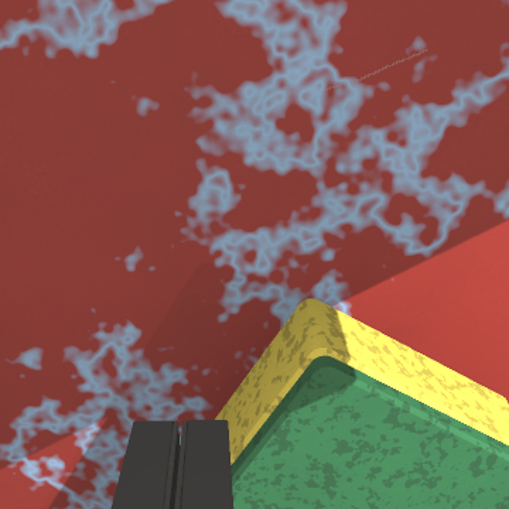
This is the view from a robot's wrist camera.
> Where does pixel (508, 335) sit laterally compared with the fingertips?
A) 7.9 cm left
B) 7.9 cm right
B)
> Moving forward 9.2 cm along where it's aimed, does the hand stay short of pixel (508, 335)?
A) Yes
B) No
B)
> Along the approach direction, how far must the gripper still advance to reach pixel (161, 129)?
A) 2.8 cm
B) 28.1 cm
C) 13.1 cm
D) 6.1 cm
D)
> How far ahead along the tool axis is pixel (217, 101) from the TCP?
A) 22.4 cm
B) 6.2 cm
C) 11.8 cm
B)
